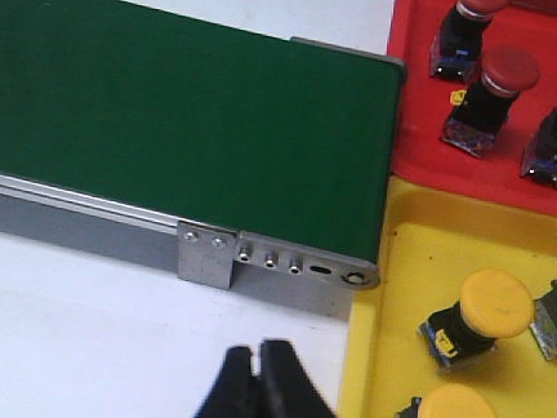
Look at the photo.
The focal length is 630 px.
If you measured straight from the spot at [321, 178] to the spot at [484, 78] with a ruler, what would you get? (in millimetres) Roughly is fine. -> 142 millimeters
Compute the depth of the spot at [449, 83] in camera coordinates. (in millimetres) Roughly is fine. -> 513 millimeters
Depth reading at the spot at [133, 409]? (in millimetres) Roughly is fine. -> 350 millimeters
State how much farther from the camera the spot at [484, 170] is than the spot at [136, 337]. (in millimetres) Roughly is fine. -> 96 millimeters
